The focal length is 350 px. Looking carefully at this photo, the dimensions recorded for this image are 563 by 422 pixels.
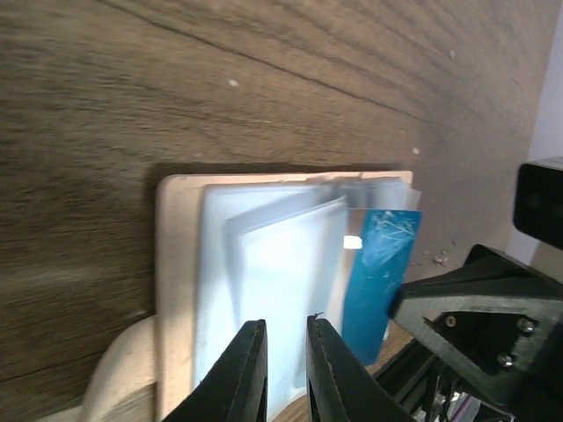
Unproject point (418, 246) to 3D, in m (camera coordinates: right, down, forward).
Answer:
(0.100, 0.025, 0.259)

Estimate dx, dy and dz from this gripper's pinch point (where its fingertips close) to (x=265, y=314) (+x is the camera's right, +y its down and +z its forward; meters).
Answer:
(-0.008, 0.004, 0.039)

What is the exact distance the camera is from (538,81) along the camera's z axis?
20.18 inches

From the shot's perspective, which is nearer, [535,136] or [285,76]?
[285,76]

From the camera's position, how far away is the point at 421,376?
0.33 metres

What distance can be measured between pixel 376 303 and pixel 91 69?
145 millimetres

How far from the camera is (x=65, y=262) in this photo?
81 millimetres

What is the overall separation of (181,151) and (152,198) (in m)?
0.02

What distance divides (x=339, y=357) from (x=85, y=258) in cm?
6.4

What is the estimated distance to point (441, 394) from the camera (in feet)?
1.20

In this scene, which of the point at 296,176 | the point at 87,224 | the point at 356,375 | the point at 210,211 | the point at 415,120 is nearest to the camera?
the point at 356,375

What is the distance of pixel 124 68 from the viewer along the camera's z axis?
82mm

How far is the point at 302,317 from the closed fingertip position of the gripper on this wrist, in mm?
57

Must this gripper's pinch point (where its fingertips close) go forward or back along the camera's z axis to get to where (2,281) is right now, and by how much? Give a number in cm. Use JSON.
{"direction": "back", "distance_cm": 2.3}

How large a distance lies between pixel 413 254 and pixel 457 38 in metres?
0.16

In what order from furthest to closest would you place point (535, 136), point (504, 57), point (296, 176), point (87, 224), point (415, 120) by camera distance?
point (535, 136) → point (504, 57) → point (415, 120) → point (296, 176) → point (87, 224)

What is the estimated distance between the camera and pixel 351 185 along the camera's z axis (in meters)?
0.16

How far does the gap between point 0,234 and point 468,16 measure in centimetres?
30.0

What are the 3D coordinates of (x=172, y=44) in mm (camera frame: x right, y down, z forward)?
(-30, -45, 90)

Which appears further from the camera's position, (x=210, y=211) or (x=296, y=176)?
(x=296, y=176)

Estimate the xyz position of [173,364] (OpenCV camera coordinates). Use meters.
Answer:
(-0.035, 0.047, 0.107)

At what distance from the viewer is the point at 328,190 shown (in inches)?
5.94

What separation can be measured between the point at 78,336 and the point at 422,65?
0.709 feet

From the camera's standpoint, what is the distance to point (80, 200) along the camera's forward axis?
81 mm

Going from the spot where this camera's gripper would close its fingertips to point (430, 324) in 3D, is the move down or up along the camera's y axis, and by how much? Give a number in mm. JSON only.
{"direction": "down", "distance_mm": 20}

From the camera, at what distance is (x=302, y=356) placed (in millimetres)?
156
